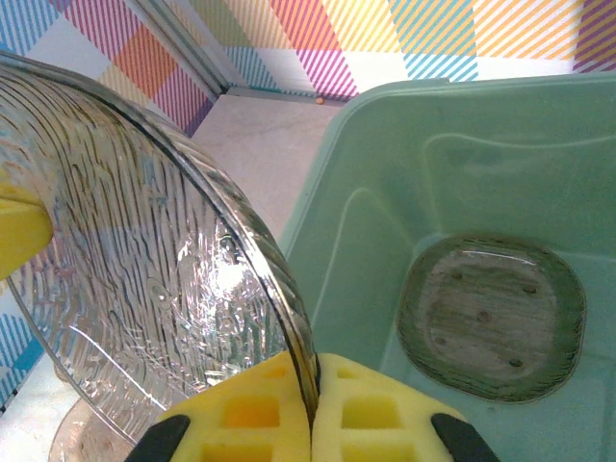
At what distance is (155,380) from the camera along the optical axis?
154 millimetres

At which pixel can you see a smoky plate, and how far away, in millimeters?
(491, 312), 342 millimeters

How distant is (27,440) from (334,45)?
696 mm

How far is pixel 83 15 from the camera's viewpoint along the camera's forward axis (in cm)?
56.7

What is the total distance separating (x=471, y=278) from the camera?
0.363 meters

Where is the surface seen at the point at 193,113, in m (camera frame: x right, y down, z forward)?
(-0.221, -0.241, 0.761)

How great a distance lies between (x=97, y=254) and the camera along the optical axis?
140 mm

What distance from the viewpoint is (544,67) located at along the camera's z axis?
36.0 centimetres

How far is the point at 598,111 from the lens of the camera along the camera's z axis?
0.698 feet

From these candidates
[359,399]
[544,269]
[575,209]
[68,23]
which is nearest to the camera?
[359,399]

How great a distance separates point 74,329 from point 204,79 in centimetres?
67.9

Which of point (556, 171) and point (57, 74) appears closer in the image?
point (57, 74)

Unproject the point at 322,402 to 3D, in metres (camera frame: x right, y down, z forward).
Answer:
(0.003, 0.031, 0.067)

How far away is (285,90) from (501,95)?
1.597 feet

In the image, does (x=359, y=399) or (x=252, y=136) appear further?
(x=252, y=136)

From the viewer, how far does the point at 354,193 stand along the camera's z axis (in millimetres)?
289

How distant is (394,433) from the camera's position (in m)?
0.058

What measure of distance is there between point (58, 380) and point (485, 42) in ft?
2.338
